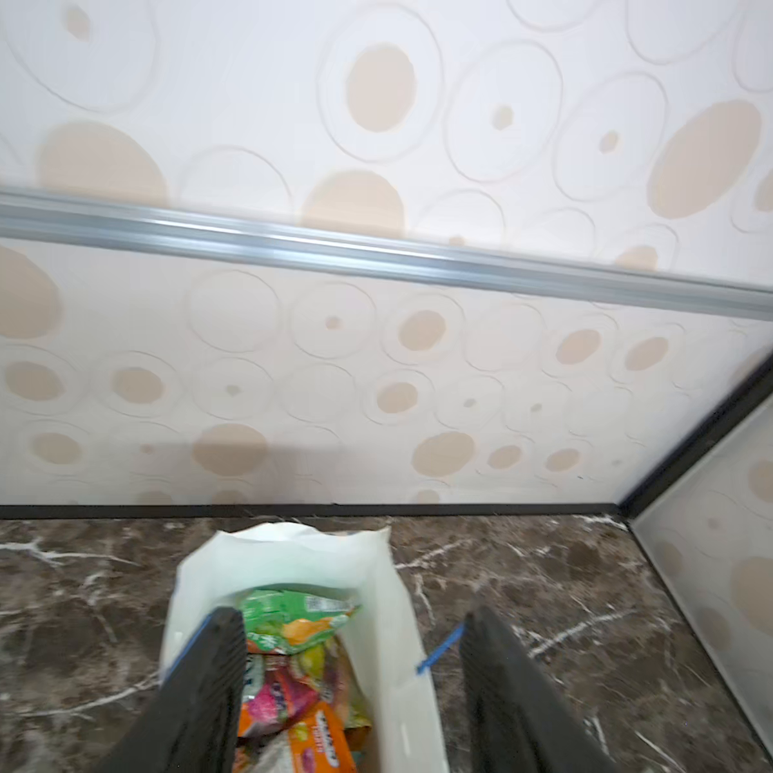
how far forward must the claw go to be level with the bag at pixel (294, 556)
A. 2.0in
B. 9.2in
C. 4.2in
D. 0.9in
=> B.
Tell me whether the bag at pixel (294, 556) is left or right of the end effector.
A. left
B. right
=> A.
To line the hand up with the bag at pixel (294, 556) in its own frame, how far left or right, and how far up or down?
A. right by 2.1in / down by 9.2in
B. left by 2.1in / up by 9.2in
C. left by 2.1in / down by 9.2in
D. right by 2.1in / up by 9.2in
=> C.
